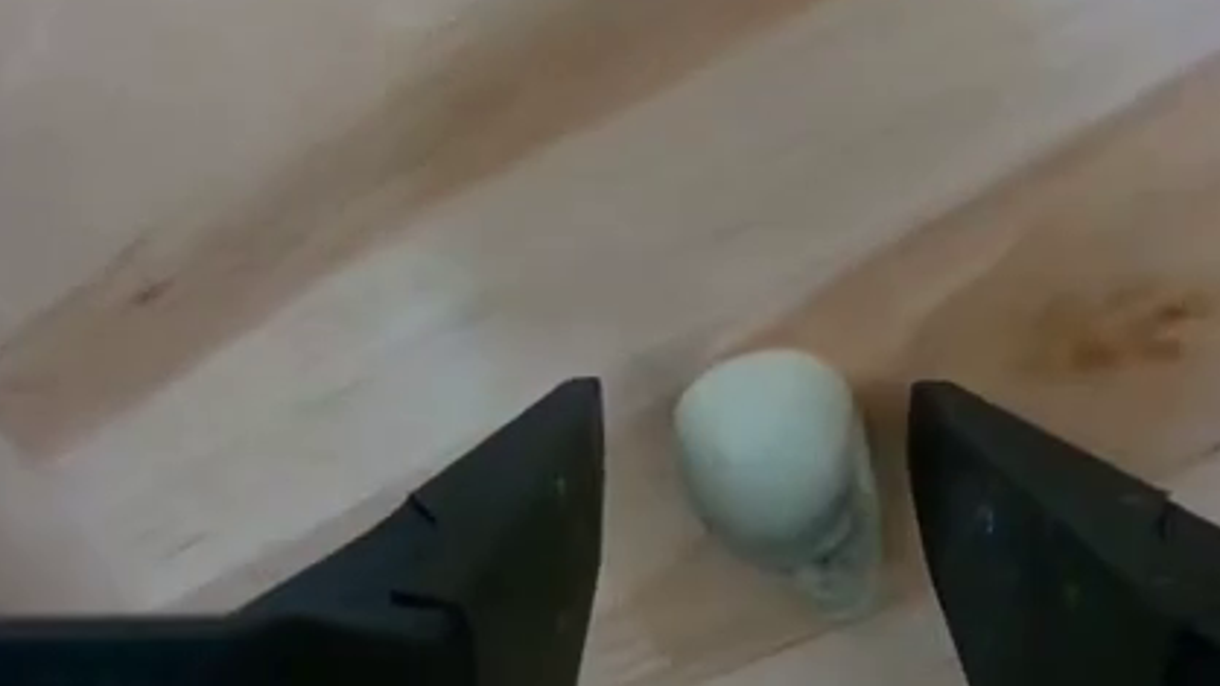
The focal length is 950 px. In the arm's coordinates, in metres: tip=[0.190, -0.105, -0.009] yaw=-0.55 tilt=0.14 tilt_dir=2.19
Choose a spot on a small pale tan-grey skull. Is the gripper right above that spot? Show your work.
Small pale tan-grey skull: pixel (780, 462)
Going straight down, the gripper lands at: (761, 421)
Error right in the image ≈ 0.002 m
Error up in the image ≈ -0.001 m
Image right, in the arm's axes = (cos(yaw), sin(yaw)) = (cos(-0.55), sin(-0.55)) = (0.853, -0.523)
Image up, in the arm's axes = (-sin(yaw), cos(yaw)) = (0.523, 0.853)
Move = error right × image right + error up × image up = 0.002 × (0.853, -0.523) + (-0.001) × (0.523, 0.853) = (0.001, -0.002) m
Target = tip + move = (0.190, -0.105) + (0.001, -0.002) = (0.191, -0.107) m
Length of the move = √(0.001² + (-0.002)²) = 0.002 m
Lined up (within 0.02 m)? 0.002 < 0.02, so yes
